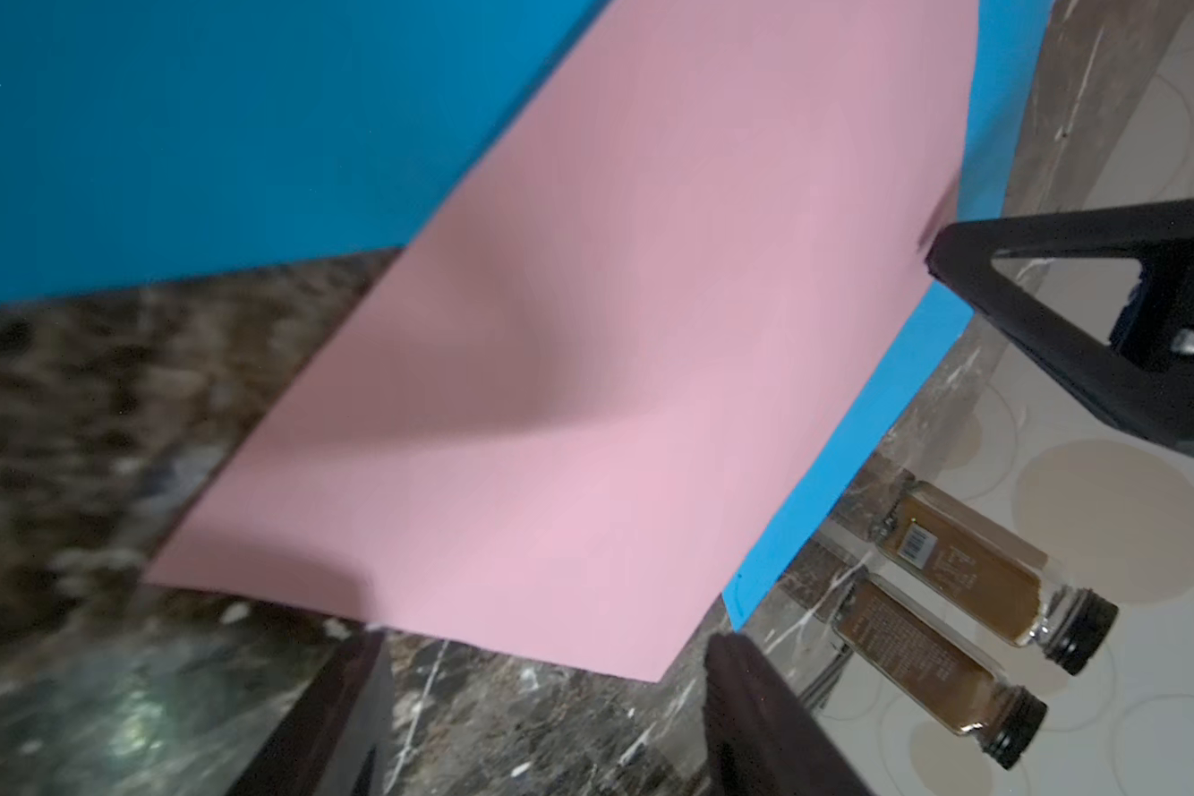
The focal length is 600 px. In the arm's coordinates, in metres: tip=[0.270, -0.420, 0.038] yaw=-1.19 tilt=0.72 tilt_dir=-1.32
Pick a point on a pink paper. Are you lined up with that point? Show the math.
Pink paper: pixel (519, 472)
Going straight down, the gripper lands at: (465, 566)
Gap right in the picture ≈ 0.012 m
Gap up in the picture ≈ 0.014 m
Picture right, in the arm's axes = (cos(yaw), sin(yaw)) = (cos(-1.19), sin(-1.19)) = (0.372, -0.928)
Picture up, in the arm's axes = (-sin(yaw), cos(yaw)) = (0.928, 0.372)
Move = gap right × picture right + gap up × picture up = 0.012 × (0.372, -0.928) + 0.014 × (0.928, 0.372) = (0.017, -0.006) m
New position = tip + move = (0.270, -0.420) + (0.017, -0.006) = (0.287, -0.426) m
Length of the move = √(0.017² + (-0.006)²) = 0.018 m
Lined up (within 0.02 m)? 0.018 < 0.02, so yes
